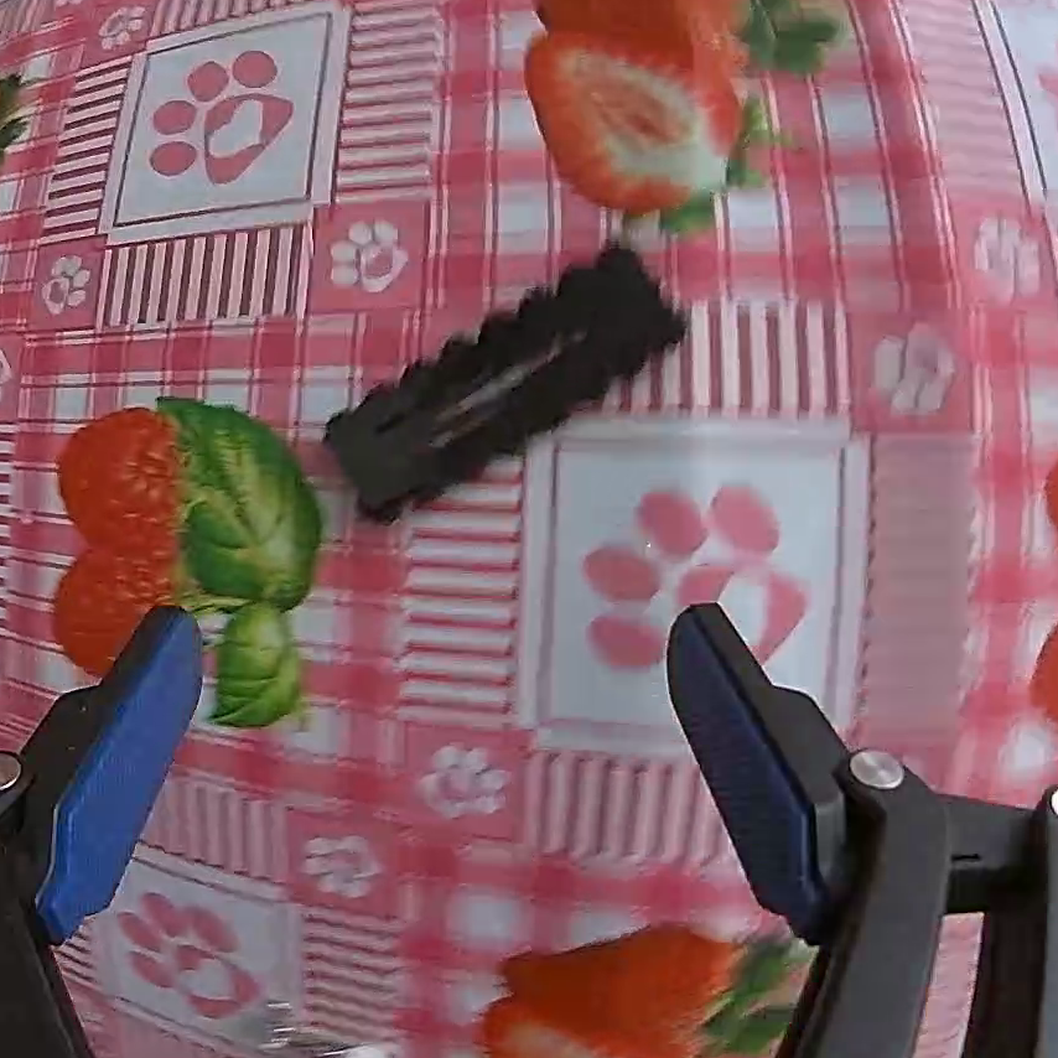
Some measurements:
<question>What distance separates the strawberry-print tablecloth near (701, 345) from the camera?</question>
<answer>around 15.7 cm</answer>
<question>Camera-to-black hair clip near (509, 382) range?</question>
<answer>around 16.3 cm</answer>
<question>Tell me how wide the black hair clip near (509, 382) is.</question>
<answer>around 2.8 cm</answer>
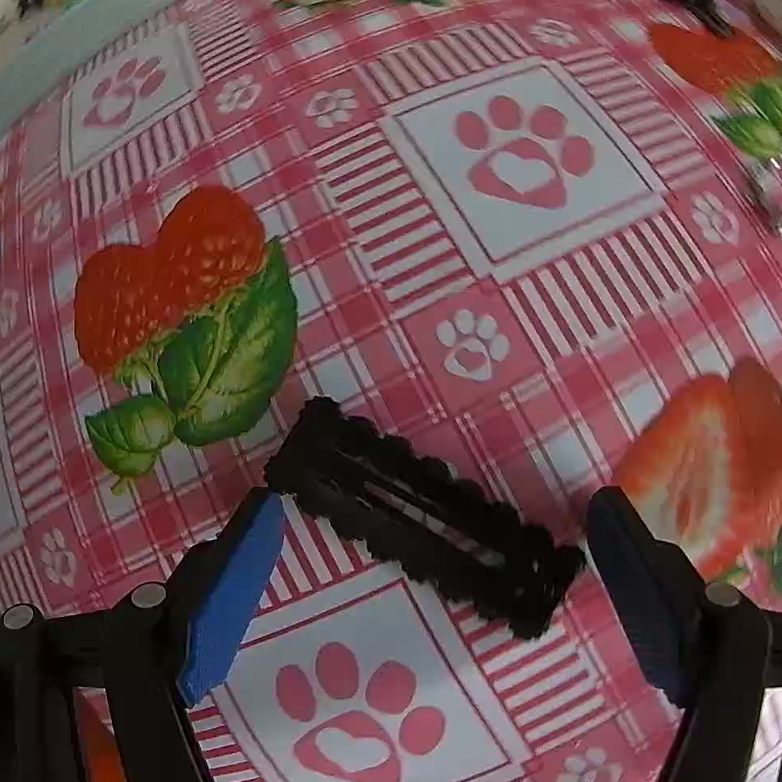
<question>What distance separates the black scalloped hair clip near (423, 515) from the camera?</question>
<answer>around 11.7 cm</answer>
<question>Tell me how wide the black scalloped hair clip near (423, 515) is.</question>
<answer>around 2.8 cm</answer>
